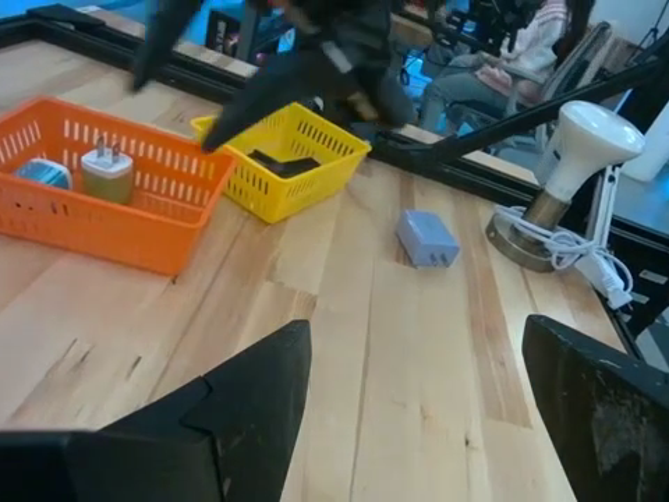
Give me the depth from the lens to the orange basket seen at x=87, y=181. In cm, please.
about 35.9 centimetres

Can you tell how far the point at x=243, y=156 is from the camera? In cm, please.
about 39.1 centimetres

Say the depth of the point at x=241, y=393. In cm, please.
about 6.9 centimetres

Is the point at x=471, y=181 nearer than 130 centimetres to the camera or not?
yep

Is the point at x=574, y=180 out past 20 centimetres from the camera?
yep

